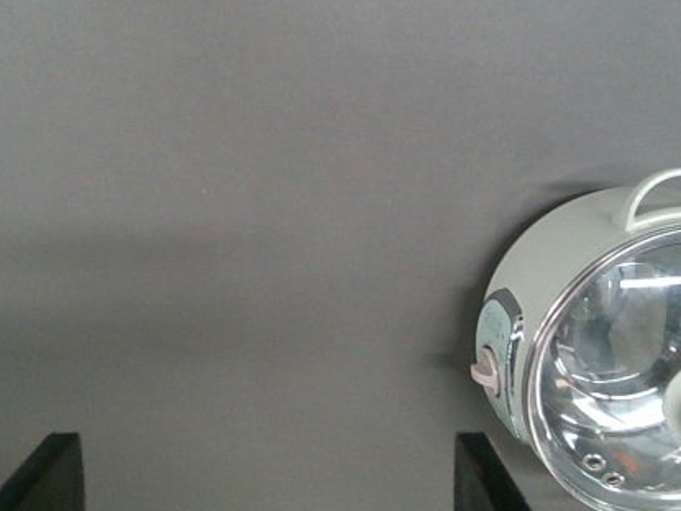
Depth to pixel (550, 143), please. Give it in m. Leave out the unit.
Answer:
0.558
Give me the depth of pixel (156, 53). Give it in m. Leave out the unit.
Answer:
0.516
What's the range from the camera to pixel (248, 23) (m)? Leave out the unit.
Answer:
0.514
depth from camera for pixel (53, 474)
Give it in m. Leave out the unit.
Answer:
0.133
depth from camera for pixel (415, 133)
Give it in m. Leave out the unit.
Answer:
0.549
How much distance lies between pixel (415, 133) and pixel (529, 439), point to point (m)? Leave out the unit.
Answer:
0.263
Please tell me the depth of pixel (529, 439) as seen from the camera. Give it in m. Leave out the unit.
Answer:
0.507
